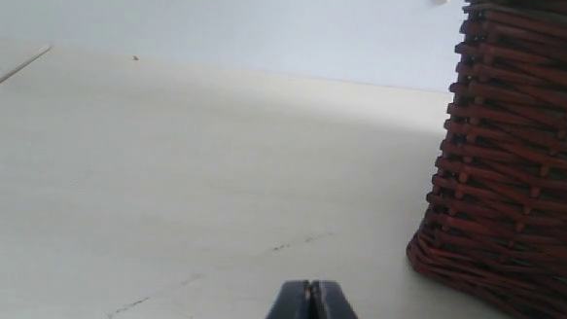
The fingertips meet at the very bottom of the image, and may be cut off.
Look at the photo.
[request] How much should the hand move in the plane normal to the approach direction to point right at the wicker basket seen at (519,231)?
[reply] 5 in to the right / 2 in down.
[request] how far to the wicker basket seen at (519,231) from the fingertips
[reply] 8 in.
